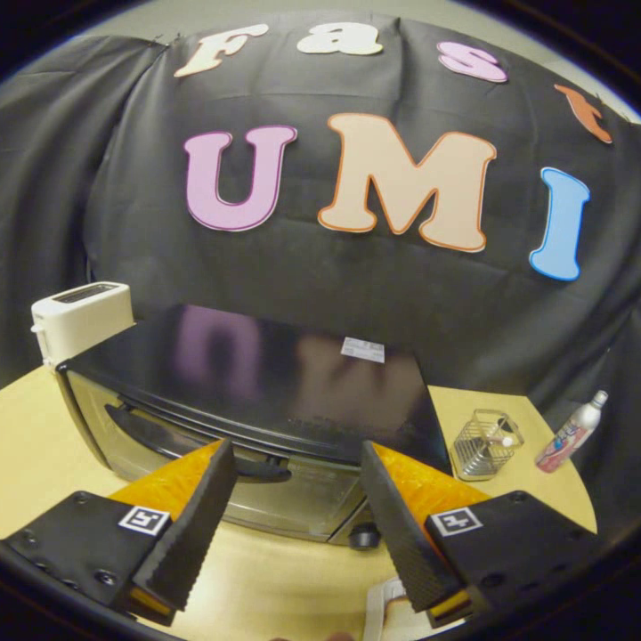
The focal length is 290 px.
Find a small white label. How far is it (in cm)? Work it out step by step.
Pixel: (361, 349)
Edges: (343, 345), (384, 355)
Apparent size = √((384 - 343)² + (355 - 345)²) = 42 px
Real size ≈ 5.0 cm
Distance = focal length · real size / apparent size = 290 · 5.0 / 42 = 34.5 cm
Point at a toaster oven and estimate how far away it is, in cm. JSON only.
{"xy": [257, 392], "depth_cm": 22.9}
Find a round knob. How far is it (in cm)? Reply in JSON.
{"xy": [364, 535], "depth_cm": 20.1}
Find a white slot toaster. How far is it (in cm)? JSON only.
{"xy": [81, 318], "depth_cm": 45.7}
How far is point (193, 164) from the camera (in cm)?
60.1
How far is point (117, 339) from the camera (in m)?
0.275
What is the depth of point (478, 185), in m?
0.469
